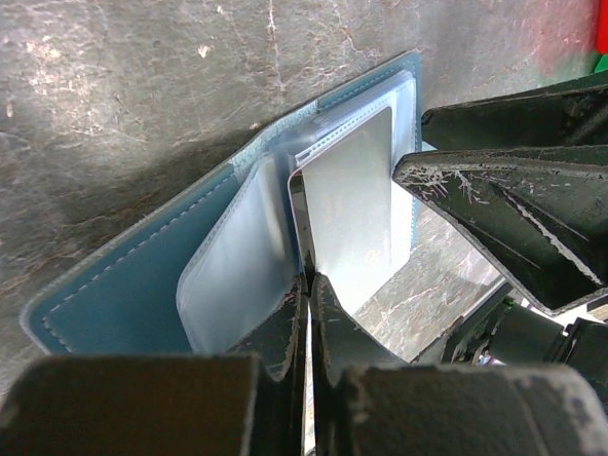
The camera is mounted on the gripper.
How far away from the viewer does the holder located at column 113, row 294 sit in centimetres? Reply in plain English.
Looking through the camera, the holder located at column 113, row 294 is about 10.4 cm away.
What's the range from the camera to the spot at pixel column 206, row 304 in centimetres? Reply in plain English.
The camera sees the spot at pixel column 206, row 304 at a depth of 12.0 cm.
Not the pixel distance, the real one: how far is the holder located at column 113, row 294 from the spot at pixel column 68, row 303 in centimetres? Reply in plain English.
The distance separating the holder located at column 113, row 294 and the spot at pixel column 68, row 303 is roughly 1.0 cm.
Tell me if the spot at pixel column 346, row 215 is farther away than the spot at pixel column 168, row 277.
Yes
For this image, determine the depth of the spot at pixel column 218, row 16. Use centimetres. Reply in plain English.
The picture puts the spot at pixel column 218, row 16 at a depth of 10.1 cm.
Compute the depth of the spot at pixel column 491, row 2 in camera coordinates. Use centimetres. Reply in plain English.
The spot at pixel column 491, row 2 has a depth from the camera of 19.3 cm.
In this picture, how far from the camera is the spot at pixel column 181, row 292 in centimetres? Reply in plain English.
The picture puts the spot at pixel column 181, row 292 at a depth of 11.3 cm.
